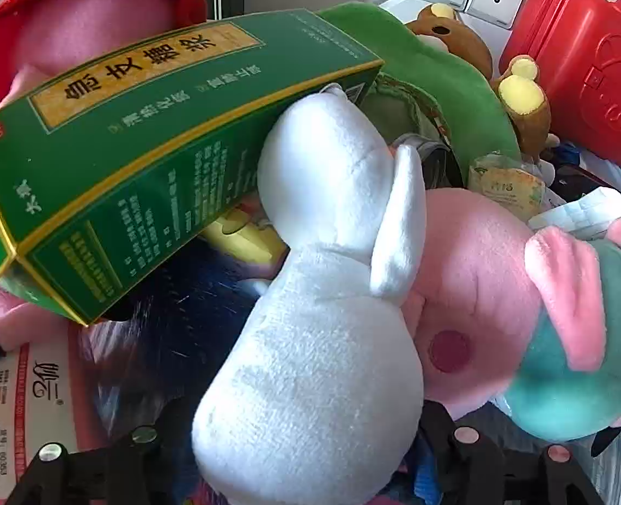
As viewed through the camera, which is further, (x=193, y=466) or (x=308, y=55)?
(x=308, y=55)

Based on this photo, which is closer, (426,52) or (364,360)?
(364,360)

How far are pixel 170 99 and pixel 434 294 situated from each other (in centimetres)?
9.7

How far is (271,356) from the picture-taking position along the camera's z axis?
0.074 metres

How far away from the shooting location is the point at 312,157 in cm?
9.5

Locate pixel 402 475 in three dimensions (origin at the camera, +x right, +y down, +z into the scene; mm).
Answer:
(26, 61, 76)

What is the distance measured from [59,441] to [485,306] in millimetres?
149

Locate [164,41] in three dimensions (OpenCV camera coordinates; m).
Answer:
(-0.048, -0.072, 0.089)

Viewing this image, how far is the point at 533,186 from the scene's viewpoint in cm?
16.6

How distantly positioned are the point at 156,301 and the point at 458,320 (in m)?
0.124

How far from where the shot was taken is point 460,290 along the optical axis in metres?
0.099

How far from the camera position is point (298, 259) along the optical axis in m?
0.097

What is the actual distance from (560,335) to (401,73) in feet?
0.547

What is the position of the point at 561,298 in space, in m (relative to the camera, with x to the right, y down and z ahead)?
(0.087, 0.013, 0.091)

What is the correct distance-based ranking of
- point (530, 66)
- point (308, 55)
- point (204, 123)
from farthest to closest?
point (530, 66)
point (308, 55)
point (204, 123)

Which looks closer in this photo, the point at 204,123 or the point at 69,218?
the point at 69,218

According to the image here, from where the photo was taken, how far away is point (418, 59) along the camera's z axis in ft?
0.615

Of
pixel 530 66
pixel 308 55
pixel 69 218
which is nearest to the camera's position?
pixel 69 218

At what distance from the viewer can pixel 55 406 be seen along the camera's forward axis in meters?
0.085

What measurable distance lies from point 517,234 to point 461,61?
0.543 feet

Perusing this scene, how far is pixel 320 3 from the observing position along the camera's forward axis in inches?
14.24

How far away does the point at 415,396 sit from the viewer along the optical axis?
7.8 centimetres

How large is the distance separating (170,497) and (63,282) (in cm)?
6.0
